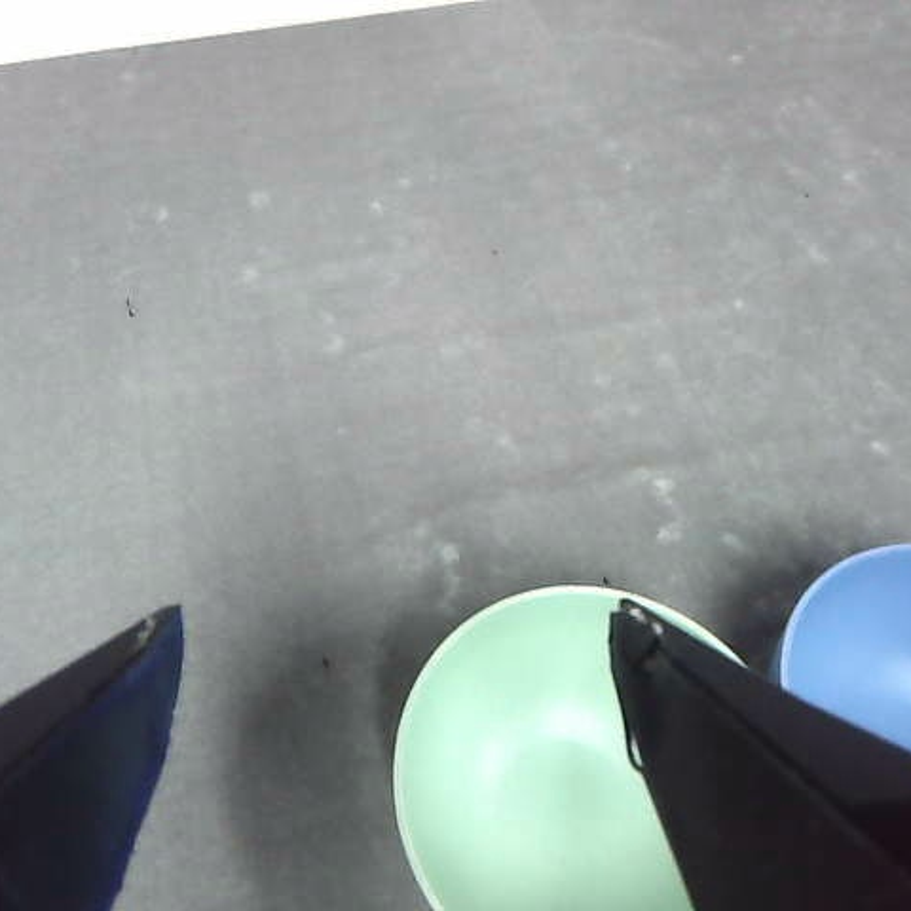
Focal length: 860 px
How far is the fingertip position from the green bowl near (x=526, y=758)? Roughly is fine.
Answer:
28 centimeters
